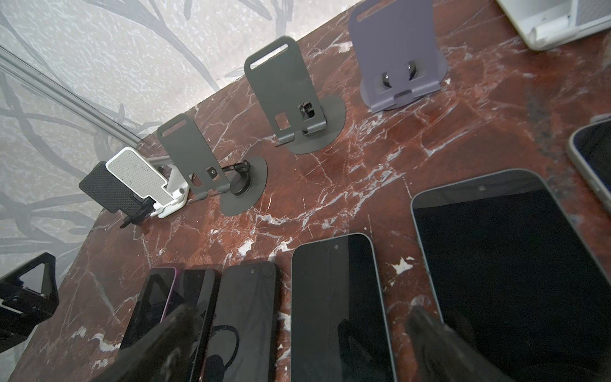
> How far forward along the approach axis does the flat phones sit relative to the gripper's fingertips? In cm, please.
about 4.0cm
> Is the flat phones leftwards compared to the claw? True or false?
false
